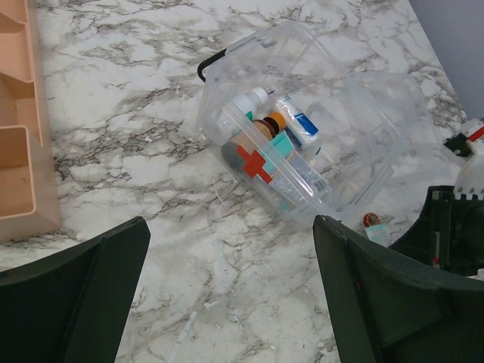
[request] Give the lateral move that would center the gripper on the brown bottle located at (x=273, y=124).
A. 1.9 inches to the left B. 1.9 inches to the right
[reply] B. 1.9 inches to the right
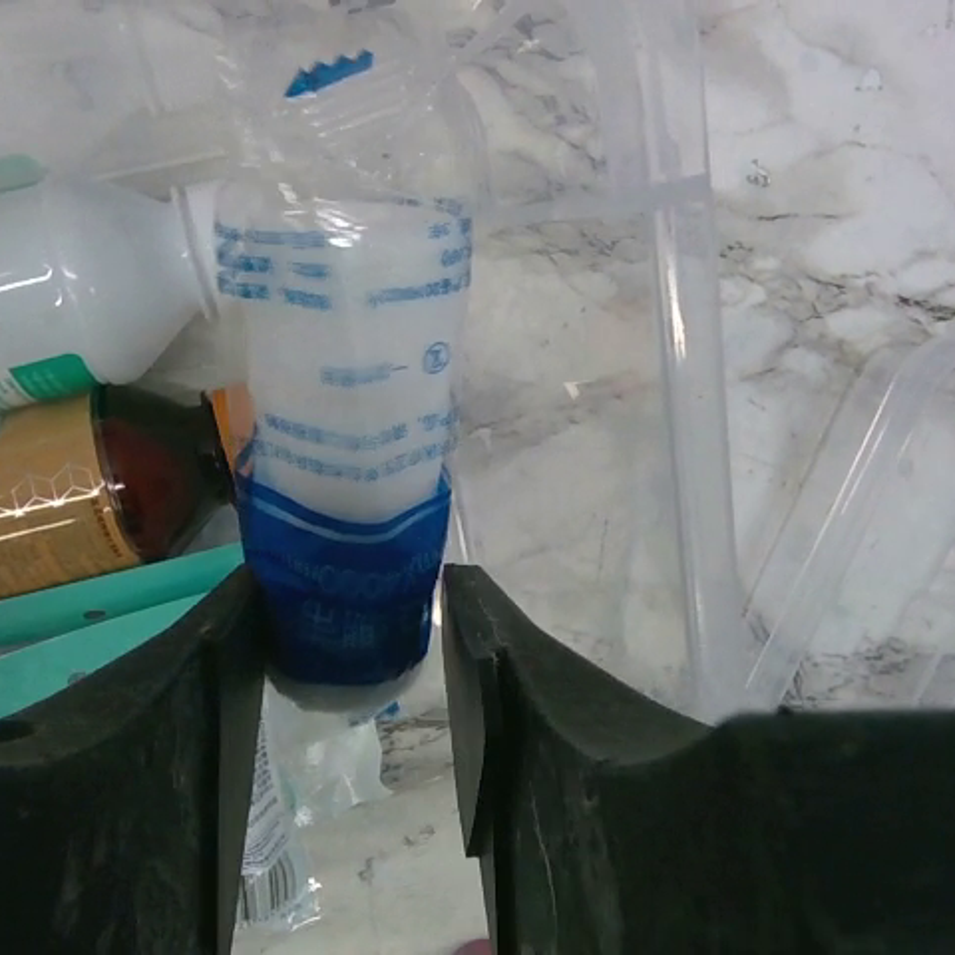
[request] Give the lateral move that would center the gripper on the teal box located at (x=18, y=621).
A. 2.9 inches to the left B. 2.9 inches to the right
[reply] A. 2.9 inches to the left
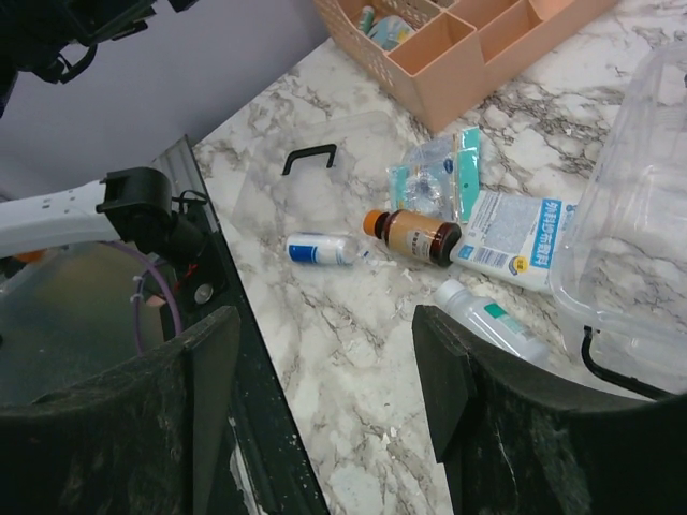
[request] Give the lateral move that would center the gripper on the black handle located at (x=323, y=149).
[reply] 0.6 inches to the left.
